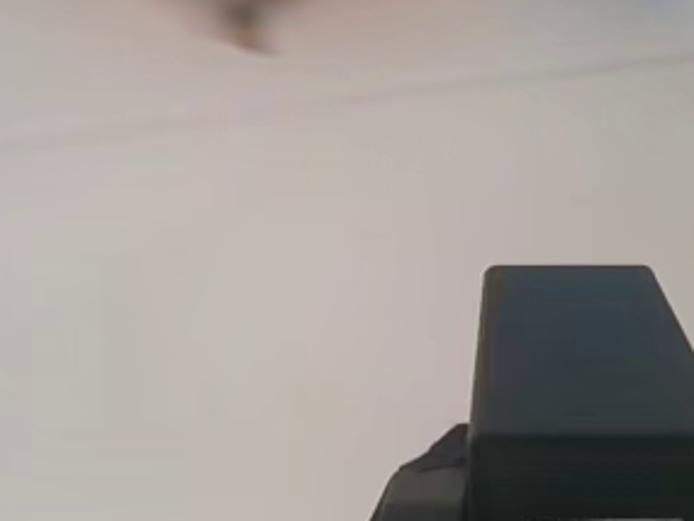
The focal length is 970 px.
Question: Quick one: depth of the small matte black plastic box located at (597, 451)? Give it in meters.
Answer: about 0.067 meters

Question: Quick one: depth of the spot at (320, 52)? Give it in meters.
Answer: about 0.326 meters

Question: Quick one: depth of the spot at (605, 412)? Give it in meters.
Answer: about 0.071 meters

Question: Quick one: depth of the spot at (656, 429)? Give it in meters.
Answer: about 0.067 meters

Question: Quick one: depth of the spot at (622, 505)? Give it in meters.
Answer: about 0.067 meters

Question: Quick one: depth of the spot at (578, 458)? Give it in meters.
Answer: about 0.067 meters

